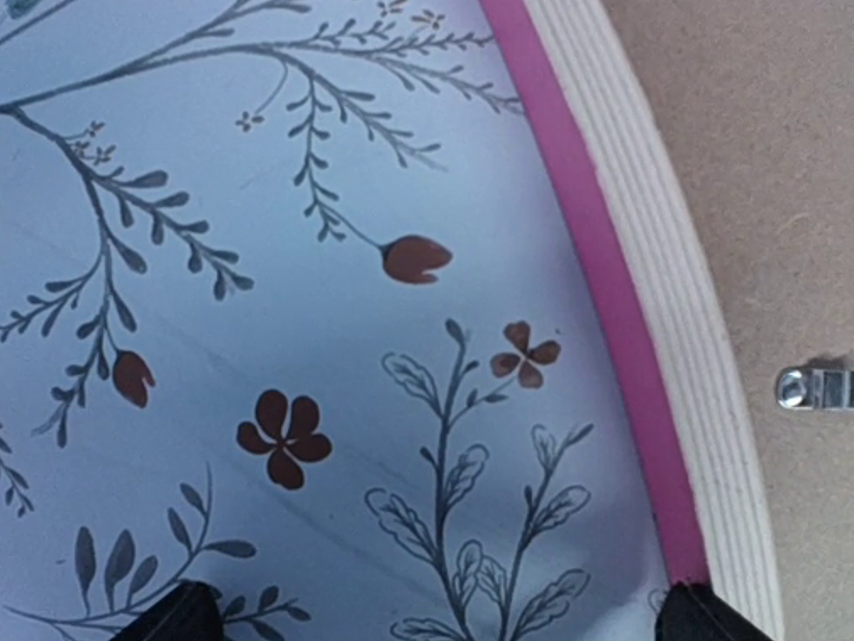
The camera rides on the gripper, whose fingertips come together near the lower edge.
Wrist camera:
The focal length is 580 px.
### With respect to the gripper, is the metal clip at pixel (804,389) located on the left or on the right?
My answer: right.

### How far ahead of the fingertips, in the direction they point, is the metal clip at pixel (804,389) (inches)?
Around 1.2in to go.

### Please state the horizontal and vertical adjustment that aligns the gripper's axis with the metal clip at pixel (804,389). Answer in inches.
It's 3.1in to the right and 1.1in up.

